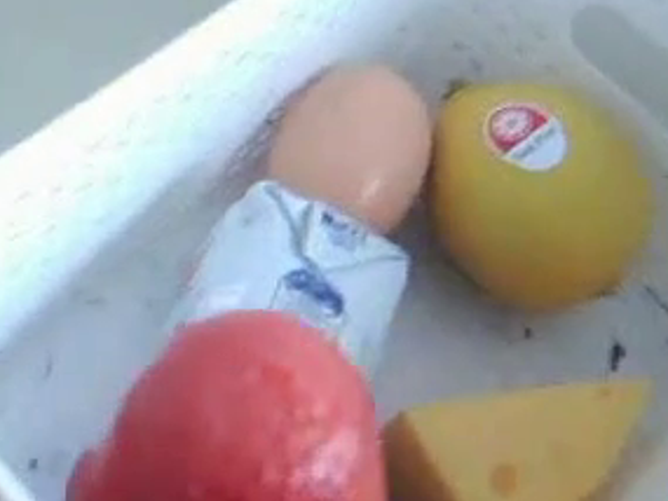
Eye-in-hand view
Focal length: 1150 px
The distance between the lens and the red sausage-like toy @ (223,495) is 3.2in.
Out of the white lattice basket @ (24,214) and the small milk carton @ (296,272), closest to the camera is the white lattice basket.
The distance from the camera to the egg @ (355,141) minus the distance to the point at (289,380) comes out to 8.6in.
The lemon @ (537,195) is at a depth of 12.0in.
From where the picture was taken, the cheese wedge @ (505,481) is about 10.9in away.
